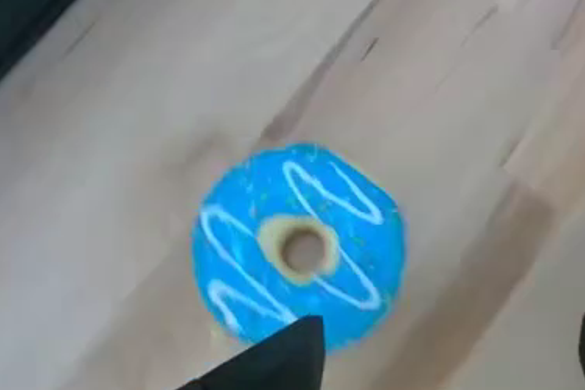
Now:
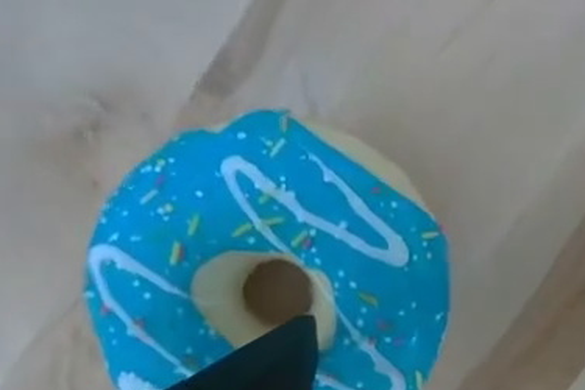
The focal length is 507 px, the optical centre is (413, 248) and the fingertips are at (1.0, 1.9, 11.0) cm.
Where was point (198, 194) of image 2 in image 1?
[269, 180]
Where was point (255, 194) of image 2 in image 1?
[300, 181]
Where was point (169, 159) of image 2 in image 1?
[253, 162]
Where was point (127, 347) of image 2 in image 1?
[217, 263]
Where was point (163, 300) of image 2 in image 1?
[241, 237]
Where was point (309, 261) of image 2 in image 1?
[326, 221]
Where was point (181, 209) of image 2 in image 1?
[258, 188]
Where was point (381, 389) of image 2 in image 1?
[365, 298]
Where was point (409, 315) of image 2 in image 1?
[382, 254]
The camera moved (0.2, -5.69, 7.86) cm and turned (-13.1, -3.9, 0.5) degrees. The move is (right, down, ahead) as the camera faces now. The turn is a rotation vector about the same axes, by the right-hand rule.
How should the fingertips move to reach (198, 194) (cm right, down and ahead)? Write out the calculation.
Same point in image 1: (269, 180)
Lens distortion: small
With the camera's turn undone = (269, 180) rotated by (13.1, 3.9, -0.5) degrees = (297, 60)
Disparity in y = 60 - 194 = -134 px
Pixels from centre = 60 - 248 = -188 px
Depth = (focal length × move down - pixels from centre × move ahead) / disparity = (507 × (-5.69) - (-188) × 7.86) / (-134) = (-2884.83 - (-1477.68)) / (-134) = -1407.15 / (-134) = 10.5 cm
Right of the camera = (x - centre x) × depth / focal length = (198 - 413) × 10.5 / 507 = -4.5 cm
Down from the camera = (y - centre y) × depth / focal length = (194 - 248) × 10.5 / 507 = -1.1 cm
From the fingertips = (right, down, depth) - fingertips = (-4.5, -1.1, 10.5) - (1.0, 1.9, 11.0) = (-5.5, -3.0, -0.5) cm
If I closed now, would that point be between the fingertips? no
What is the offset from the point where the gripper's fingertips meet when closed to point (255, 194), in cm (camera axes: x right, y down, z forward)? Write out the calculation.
Same point in image 1: (300, 181)
Lens distortion: small
With the camera's turn undone = (300, 181) rotated by (13.1, 3.9, -0.5) degrees = (329, 60)
Disparity in y = 60 - 194 = -134 px
Pixels from centre = 60 - 248 = -188 px
Depth = (focal length × move down - pixels from centre × move ahead) / disparity = (507 × (-5.69) - (-188) × 7.86) / (-134) = (-2884.83 - (-1477.68)) / (-134) = -1407.15 / (-134) = 10.5 cm
Right of the camera = (x - centre x) × depth / focal length = (255 - 413) × 10.5 / 507 = -3.3 cm
Down from the camera = (y - centre y) × depth / focal length = (194 - 248) × 10.5 / 507 = -1.1 cm
From the fingertips = (right, down, depth) - fingertips = (-3.3, -1.1, 10.5) - (1.0, 1.9, 11.0) = (-4.3, -3.0, -0.5) cm
If I closed now, would that point be between the fingertips? no
